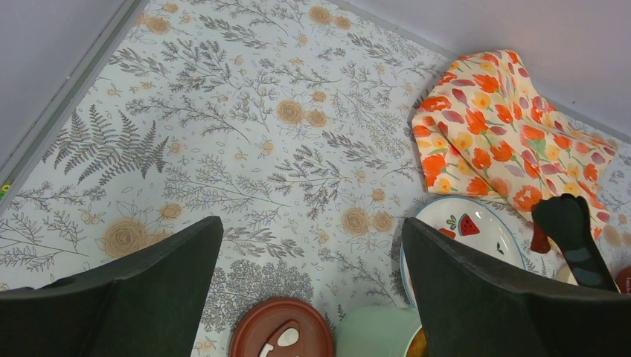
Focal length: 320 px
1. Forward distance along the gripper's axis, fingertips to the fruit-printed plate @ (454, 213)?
approx. 18.9cm
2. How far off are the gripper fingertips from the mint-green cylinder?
approx. 20.6cm
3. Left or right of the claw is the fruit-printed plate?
right
